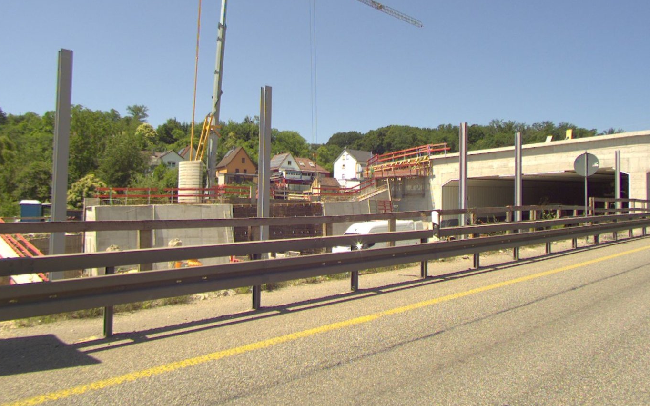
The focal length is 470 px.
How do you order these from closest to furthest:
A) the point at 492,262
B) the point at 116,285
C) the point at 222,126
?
the point at 492,262 < the point at 116,285 < the point at 222,126

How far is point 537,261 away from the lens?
1157 cm

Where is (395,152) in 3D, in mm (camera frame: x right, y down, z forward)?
(7821, -5479, 53959)

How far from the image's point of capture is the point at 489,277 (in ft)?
30.2

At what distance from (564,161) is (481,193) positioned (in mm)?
13477

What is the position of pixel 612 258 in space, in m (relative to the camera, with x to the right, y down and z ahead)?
(6.97, 1.30, 12.22)

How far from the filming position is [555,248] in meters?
14.2

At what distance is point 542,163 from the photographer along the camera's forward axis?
138 ft

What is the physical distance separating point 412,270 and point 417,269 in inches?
7.3

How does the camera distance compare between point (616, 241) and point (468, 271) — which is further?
point (616, 241)

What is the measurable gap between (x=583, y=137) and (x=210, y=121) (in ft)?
108

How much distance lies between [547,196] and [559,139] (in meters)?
15.2

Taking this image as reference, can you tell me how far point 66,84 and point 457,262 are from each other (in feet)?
29.8

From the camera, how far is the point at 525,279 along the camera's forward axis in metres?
8.96

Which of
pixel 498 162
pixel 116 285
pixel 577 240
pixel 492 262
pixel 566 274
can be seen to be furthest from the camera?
pixel 498 162

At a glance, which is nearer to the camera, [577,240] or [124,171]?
[577,240]

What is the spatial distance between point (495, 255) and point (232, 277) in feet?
64.8

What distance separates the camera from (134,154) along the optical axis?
213 feet

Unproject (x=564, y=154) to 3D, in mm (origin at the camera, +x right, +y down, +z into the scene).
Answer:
(19615, -3880, 40805)

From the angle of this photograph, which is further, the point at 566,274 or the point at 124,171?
the point at 124,171

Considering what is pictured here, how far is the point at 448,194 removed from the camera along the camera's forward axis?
4921 centimetres

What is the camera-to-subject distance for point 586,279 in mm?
9159

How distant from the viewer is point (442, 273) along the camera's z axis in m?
9.55
